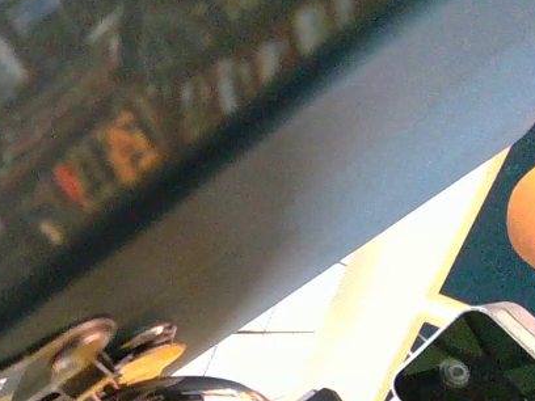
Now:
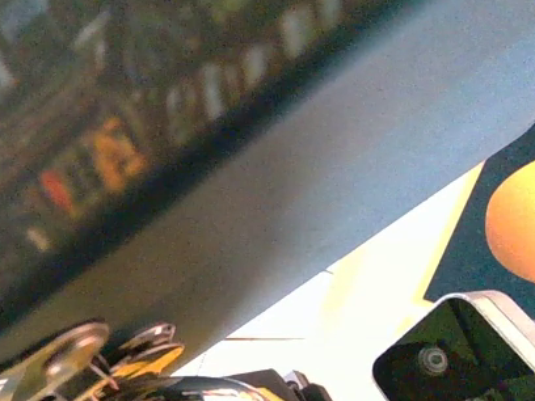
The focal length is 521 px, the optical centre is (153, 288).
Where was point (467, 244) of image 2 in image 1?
[488, 236]
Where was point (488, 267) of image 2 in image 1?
[508, 262]
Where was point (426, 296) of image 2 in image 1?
[443, 291]
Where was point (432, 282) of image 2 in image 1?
[449, 274]
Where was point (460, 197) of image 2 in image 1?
[482, 186]
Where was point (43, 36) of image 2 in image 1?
moved
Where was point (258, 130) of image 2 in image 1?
moved
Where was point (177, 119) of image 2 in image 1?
moved
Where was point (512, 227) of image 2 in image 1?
out of view
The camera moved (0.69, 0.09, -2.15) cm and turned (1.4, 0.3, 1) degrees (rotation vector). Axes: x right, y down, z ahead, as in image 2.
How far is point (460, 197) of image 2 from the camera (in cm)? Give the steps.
Match in image 1: (482, 186)
Lens distortion: small
Without the rotation = (482, 186) rotated by (-1.4, -0.3, -1) degrees = (475, 194)
Disparity in x = 475 - 460 = 15 px
Pixels from centre = 475 - 153 = 322 px
Depth = (focal length * move right - pixels from centre * move ahead) / disparity = (521 * 0.69 - 322 * (-2.15)) / 15 = (359.49 - (-692.3)) / 15 = 1051.79 / 15 = 70.1 cm
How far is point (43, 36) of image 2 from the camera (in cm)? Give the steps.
Match in image 1: it moved, so can't triangulate
Depth: about 3.5 cm
